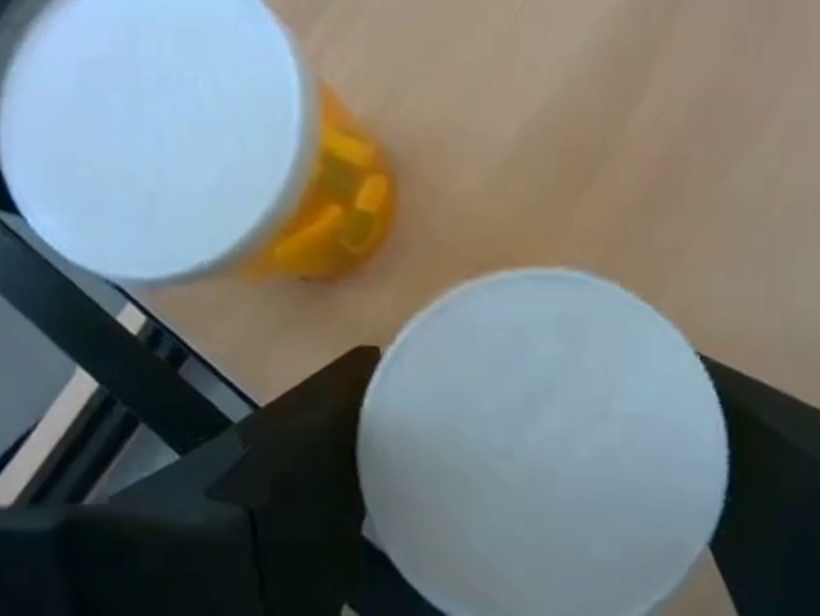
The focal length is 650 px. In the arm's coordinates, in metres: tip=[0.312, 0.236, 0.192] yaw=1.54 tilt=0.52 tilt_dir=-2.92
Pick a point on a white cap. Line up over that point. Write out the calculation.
White cap: at (161, 105)
Spot straight below the gripper: (525, 375)
Offset right in the picture ≈ -0.045 m
Offset up in the picture ≈ 0.036 m
Picture right, in the arm's axes = (cos(yaw), sin(yaw)) = (cos(1.54), sin(1.54)) = (0.031, 1.000)
Picture up, in the arm's axes = (-sin(yaw), cos(yaw)) = (-1.000, 0.031)
Move = offset right × picture right + offset up × picture up = -0.045 × (0.031, 1.000) + 0.036 × (-1.000, 0.031) = (-0.037, -0.044) m
Target = tip + move = (0.312, 0.236) + (-0.037, -0.044) = (0.275, 0.192) m
Distance to move = √((-0.037)² + (-0.044)²) = 0.057 m
Lined up to begin with (within 0.02 m)? 0.057 ≥ 0.02, so no
